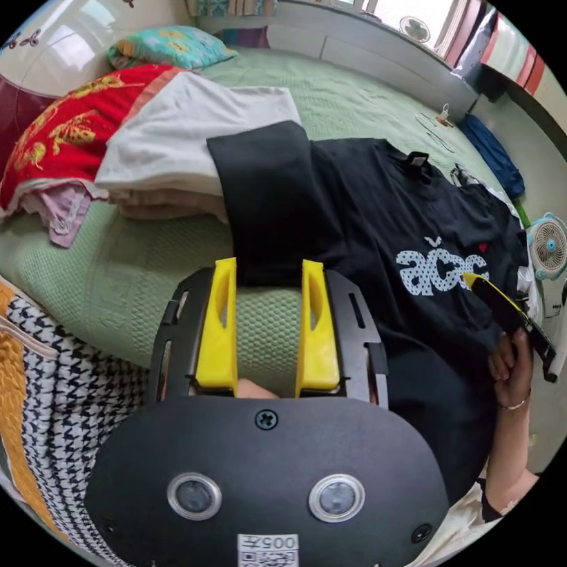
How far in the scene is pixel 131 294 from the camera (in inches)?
8.25

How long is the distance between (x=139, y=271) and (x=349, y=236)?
0.307 metres

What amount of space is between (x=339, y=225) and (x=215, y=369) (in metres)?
0.269

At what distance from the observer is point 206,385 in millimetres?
62

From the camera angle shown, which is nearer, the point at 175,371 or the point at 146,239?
the point at 175,371

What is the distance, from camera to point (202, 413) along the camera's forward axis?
0.047 meters

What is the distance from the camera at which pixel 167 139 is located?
18.5 cm

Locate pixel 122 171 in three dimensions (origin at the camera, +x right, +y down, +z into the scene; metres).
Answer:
(-0.194, -0.134, 0.158)

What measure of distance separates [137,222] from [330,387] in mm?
319

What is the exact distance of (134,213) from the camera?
0.222 meters

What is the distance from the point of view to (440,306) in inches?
11.67

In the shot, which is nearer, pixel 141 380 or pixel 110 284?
pixel 110 284

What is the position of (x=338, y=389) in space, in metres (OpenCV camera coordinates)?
(0.022, 0.040, 0.067)

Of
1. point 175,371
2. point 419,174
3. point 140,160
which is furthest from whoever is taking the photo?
point 419,174

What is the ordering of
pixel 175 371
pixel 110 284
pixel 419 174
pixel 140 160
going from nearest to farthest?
pixel 175 371
pixel 140 160
pixel 110 284
pixel 419 174

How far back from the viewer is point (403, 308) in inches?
11.06

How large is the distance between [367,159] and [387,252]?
220mm

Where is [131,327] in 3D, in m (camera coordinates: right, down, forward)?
(-0.200, 0.061, 0.205)

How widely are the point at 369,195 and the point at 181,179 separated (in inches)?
12.53

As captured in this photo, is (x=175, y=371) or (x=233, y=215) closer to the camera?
(x=175, y=371)

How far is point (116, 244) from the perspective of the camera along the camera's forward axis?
0.216m

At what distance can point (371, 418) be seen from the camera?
0.163 ft
